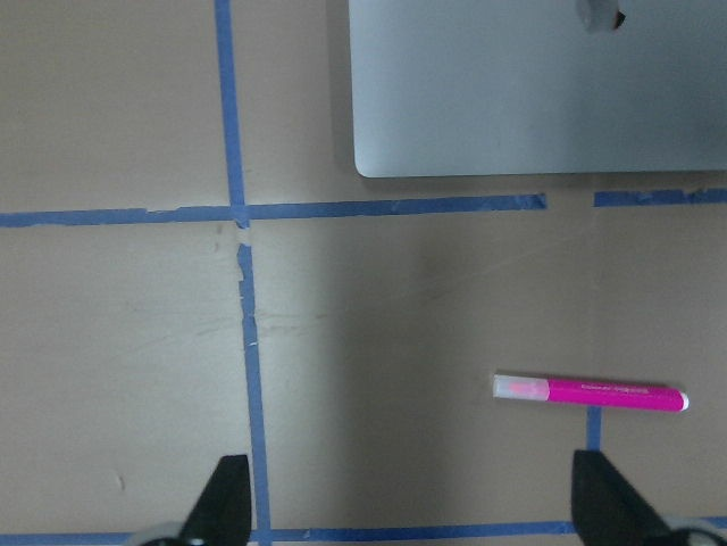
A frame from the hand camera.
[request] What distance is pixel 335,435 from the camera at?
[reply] 37.9 cm or so.
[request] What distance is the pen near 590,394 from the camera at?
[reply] 36.3 cm or so.
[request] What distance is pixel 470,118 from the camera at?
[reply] 33.7 cm or so.
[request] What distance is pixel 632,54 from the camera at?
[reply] 33.1 cm or so.
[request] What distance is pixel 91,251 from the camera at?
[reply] 36.1 cm or so.
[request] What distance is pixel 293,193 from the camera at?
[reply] 35.4 cm or so.
